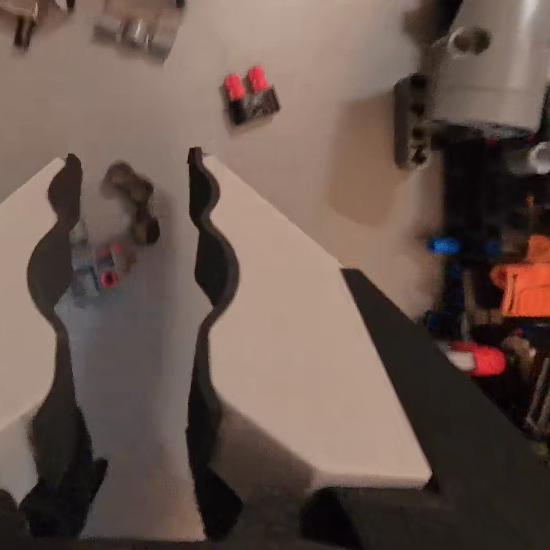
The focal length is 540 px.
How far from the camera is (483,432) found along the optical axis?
8.0cm

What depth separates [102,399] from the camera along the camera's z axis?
0.17 metres

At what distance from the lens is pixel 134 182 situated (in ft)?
0.51

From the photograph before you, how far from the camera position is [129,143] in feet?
0.53

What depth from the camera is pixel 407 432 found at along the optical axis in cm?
7.7

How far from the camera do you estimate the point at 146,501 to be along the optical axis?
17.3 centimetres
